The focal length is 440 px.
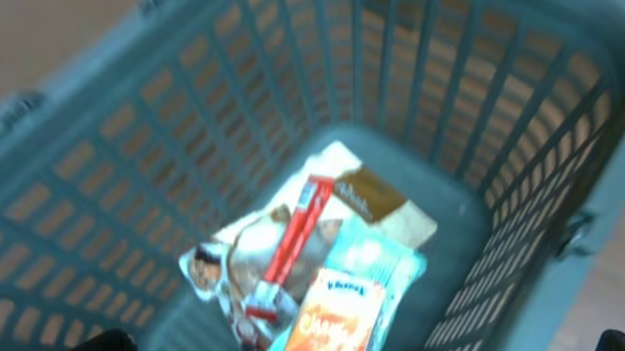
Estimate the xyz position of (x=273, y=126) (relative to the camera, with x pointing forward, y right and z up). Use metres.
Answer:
(0.429, -0.037, 0.047)

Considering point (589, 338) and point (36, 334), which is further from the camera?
point (589, 338)

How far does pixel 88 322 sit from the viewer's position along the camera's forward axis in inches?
14.22

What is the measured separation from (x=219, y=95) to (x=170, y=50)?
62 millimetres

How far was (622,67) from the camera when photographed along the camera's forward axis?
0.239m

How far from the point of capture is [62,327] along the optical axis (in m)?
0.339

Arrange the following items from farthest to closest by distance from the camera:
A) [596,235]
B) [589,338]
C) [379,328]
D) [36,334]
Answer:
[589,338], [36,334], [379,328], [596,235]

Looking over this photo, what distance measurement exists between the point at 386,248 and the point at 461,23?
17.9cm

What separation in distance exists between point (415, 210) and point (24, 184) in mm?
334

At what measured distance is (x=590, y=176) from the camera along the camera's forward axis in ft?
0.677

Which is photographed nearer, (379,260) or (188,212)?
(379,260)

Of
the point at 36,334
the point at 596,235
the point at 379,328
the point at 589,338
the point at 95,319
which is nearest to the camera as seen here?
the point at 596,235

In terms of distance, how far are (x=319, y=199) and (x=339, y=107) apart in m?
0.104

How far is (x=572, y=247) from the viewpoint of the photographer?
0.179m

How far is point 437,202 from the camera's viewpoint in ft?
1.498

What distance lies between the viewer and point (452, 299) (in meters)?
0.404

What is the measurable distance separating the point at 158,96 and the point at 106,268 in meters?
0.144

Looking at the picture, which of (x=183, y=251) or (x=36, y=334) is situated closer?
(x=36, y=334)

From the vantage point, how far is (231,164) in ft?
1.353

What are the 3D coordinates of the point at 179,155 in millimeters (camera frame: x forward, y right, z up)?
(357, -104, 15)

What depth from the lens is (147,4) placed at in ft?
0.940

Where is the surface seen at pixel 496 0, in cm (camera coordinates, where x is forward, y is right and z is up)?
(28.9, 12.5, 11.9)

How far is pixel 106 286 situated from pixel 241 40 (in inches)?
8.73
